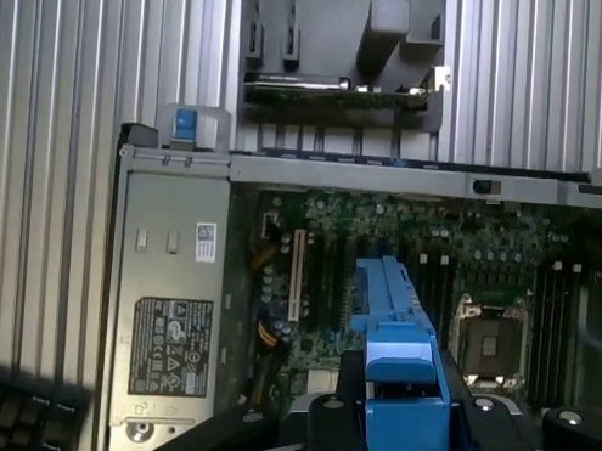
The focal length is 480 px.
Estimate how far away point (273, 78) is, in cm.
40.4
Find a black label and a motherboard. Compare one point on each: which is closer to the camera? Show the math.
Black label: pixel (172, 327), depth ~ 31.1 cm
Motherboard: pixel (494, 269), depth ~ 47.9 cm
Depths: 31.1 < 47.9
Closer to the camera: black label
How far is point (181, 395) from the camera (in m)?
0.31
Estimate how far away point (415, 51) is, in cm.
47.1
